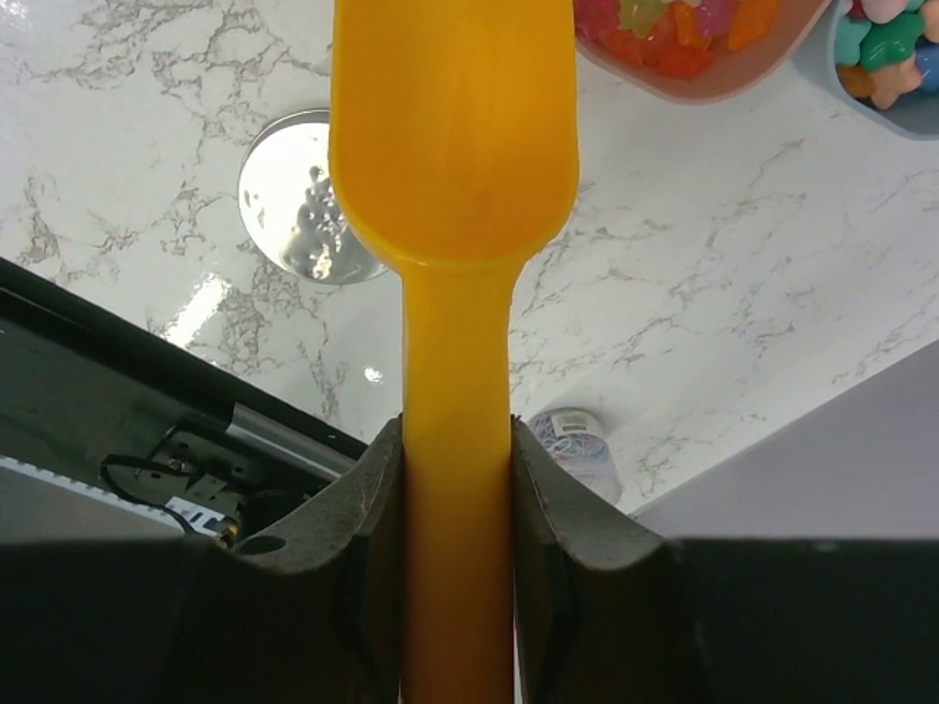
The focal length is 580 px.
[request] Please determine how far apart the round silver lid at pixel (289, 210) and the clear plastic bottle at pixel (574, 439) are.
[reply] 222 millimeters
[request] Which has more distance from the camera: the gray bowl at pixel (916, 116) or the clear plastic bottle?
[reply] the clear plastic bottle
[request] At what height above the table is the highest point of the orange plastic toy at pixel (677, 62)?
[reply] 23 millimeters
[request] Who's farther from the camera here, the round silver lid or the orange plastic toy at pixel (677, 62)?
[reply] the round silver lid
